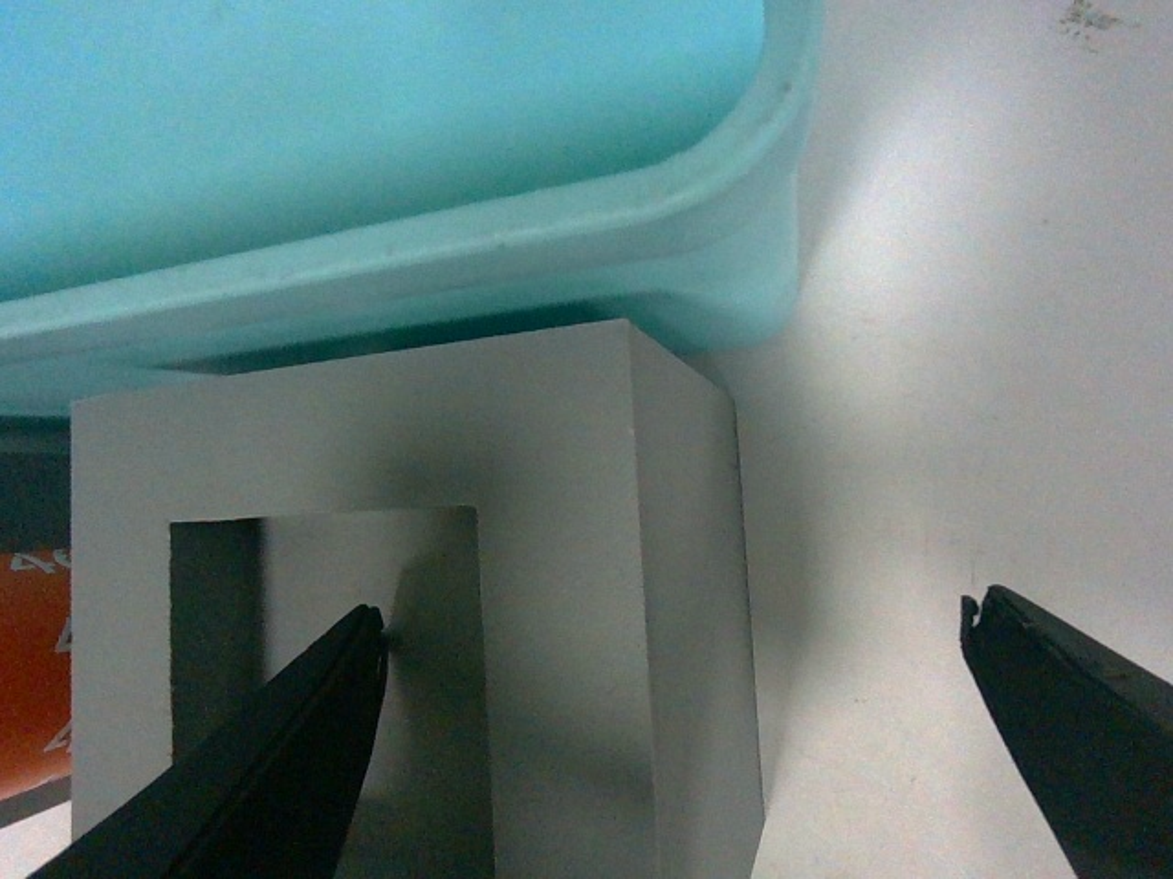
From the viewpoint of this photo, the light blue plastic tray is 21.1 cm away.
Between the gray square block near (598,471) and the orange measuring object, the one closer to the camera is the gray square block.
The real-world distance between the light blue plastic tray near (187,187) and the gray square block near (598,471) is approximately 19.0 cm.
